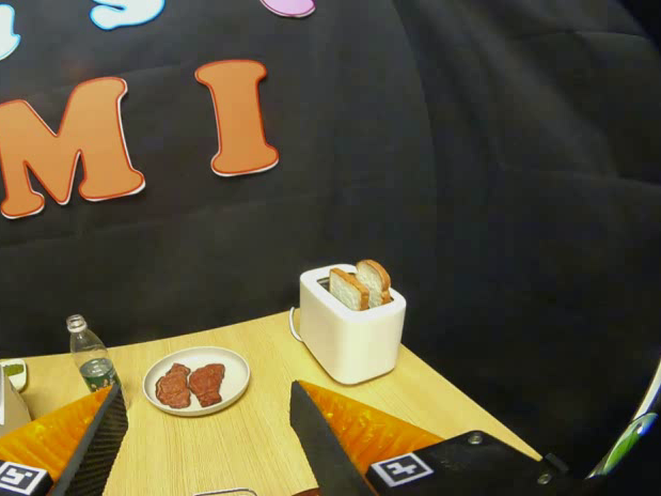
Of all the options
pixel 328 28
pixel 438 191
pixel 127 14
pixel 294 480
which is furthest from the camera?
pixel 438 191

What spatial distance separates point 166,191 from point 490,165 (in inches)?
30.68

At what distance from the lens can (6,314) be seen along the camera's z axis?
53.9 centimetres

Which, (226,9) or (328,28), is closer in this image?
(226,9)

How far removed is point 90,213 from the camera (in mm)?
577

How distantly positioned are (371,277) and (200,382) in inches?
13.93

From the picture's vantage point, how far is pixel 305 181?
0.77 m

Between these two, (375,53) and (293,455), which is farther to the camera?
(375,53)

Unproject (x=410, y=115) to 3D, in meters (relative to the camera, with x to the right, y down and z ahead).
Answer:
(0.241, -0.381, 0.849)

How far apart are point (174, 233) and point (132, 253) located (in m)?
0.11

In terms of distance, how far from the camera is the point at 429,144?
2.940 ft

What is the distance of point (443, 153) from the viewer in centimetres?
88.8

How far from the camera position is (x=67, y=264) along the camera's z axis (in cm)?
58.4

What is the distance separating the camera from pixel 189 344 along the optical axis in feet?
2.20

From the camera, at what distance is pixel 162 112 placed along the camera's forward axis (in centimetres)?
58.4

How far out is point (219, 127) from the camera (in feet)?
2.12

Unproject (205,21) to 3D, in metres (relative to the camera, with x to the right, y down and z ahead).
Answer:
(-0.214, -0.558, 0.561)

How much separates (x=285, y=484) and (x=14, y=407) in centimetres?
40.9

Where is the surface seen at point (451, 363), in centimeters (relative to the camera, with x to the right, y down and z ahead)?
(40.3, 38.8, 97.2)

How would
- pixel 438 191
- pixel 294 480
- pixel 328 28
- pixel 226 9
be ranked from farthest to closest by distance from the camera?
pixel 438 191, pixel 328 28, pixel 226 9, pixel 294 480

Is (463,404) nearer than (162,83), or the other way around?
(463,404)

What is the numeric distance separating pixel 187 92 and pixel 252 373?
64.2 centimetres

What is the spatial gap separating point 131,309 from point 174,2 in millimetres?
817
